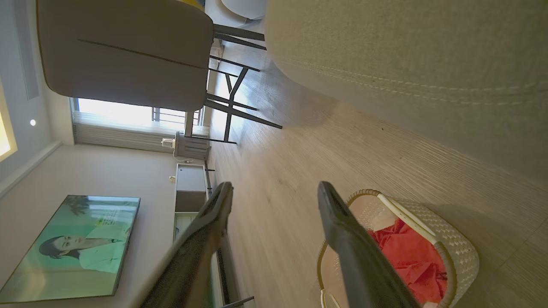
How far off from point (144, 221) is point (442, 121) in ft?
9.736

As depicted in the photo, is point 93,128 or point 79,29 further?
point 93,128

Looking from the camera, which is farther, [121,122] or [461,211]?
[121,122]

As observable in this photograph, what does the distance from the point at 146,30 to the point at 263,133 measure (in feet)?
2.731

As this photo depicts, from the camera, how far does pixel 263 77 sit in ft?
4.914

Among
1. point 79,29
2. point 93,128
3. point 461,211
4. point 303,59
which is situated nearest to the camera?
point 303,59

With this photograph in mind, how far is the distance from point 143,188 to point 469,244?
11.190ft

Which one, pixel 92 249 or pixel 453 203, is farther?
pixel 92 249

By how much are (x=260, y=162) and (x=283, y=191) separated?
1.273ft

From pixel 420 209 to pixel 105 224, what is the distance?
9.407 ft

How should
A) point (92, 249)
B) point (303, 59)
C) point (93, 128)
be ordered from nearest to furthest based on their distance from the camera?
point (303, 59)
point (92, 249)
point (93, 128)

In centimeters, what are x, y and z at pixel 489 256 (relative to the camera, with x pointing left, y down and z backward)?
(-36.0, 17.3, -33.6)

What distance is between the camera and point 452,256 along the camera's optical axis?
28.8cm

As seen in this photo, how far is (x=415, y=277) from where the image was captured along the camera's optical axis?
0.366 m

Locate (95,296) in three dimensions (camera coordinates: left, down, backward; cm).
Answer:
(144.9, 116.9, -164.9)

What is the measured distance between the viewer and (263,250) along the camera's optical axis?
4.043ft

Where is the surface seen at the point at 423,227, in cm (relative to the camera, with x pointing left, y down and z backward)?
(-22.3, 11.1, -31.0)

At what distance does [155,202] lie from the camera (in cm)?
279.4

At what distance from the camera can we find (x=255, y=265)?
132.9 centimetres

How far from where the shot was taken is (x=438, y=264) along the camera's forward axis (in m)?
0.341

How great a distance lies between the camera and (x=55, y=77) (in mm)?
678

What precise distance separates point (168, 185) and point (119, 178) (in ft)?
2.266

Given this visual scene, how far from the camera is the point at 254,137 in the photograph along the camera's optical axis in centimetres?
157.1
